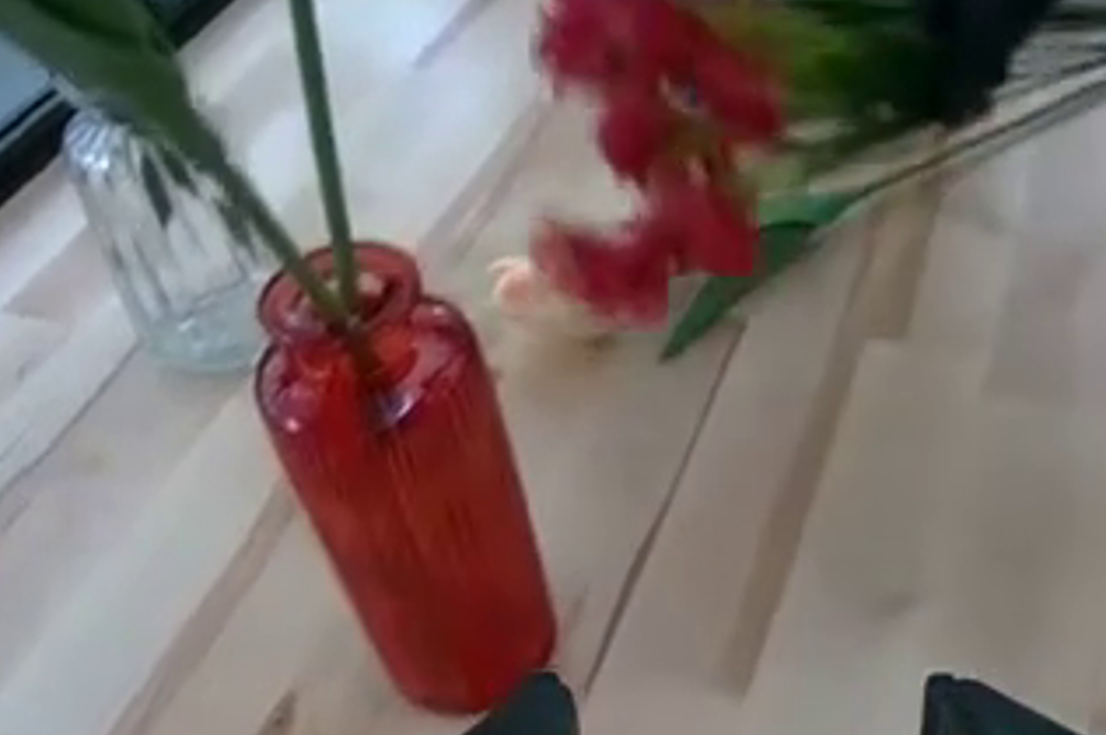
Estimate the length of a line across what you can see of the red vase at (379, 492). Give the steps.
True span ≈ 5.0 cm
Endpoints: (308, 520), (507, 444)
Span in the image = √((507 - 308)² + (520 - 444)²) = 213 px
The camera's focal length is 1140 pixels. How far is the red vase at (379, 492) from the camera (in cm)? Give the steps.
Distance = focal length × true span / span in the image = 1140 × 5.0 / 213 = 26.8 cm
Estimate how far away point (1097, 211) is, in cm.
43.8
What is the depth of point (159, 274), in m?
0.398
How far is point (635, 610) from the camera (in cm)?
34.0
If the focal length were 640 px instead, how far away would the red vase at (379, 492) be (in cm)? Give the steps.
Distance = focal length × true span / span in the image = 640 × 5.0 / 213 = 15.0 cm
